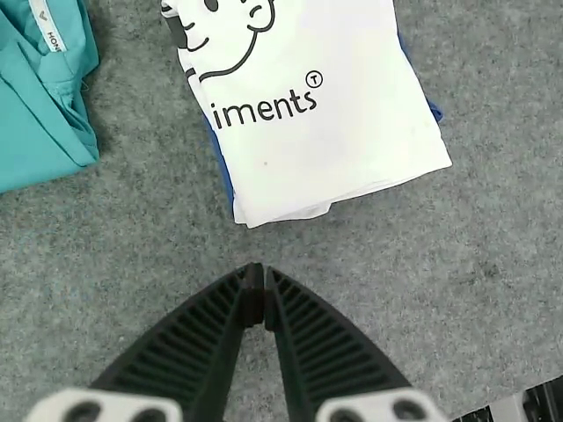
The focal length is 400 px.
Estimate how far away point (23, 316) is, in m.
0.256
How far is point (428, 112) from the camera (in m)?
0.269
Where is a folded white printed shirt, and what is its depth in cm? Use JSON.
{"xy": [333, 149], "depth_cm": 26.6}
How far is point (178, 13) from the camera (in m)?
0.248
